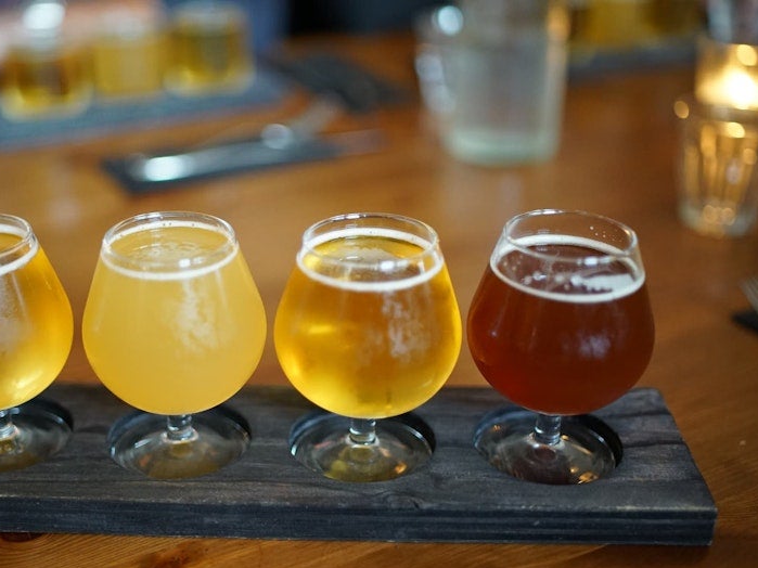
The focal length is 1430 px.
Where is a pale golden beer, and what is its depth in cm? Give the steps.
Position in the image: (365, 341)
Edges: (357, 480), (374, 214)
Span in pixels = √((374 − 357)² + (480 − 214)²) = 267 px
Real span ≈ 10.5 cm
Distance from the camera = focal length × real span ÷ span in pixels = 1430 × 10.5 ÷ 267 = 56.2 cm
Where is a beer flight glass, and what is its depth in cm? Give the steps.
Position in the image: (559, 340)
Edges: (543, 481), (574, 213)
Span in pixels = √((574 − 543)² + (481 − 213)²) = 270 px
Real span ≈ 10.7 cm
Distance from the camera = focal length × real span ÷ span in pixels = 1430 × 10.7 ÷ 270 = 56.7 cm
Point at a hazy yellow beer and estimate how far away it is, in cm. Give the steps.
Position in the image: (174, 315)
Edges: (154, 216), (189, 411)
Span in pixels = √((189 − 154)² + (411 − 216)²) = 198 px
Real span ≈ 7.8 cm
Distance from the camera = focal length × real span ÷ span in pixels = 1430 × 7.8 ÷ 198 = 56.3 cm
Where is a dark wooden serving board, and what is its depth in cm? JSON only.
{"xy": [291, 488], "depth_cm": 56.3}
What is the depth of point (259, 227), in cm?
83.4
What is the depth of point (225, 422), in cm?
61.7
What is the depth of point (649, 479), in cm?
56.5
